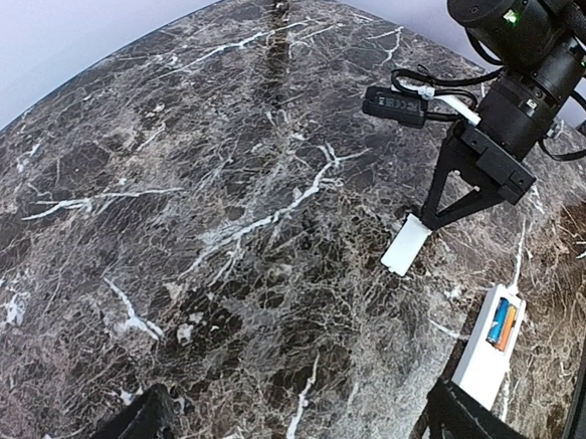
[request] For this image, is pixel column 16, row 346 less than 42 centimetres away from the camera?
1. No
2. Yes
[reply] 2
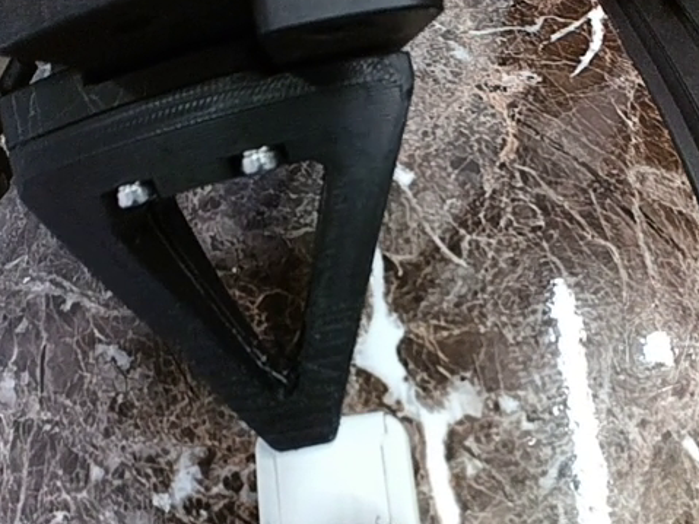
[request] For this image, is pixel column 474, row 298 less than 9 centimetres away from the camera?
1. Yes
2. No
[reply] 2
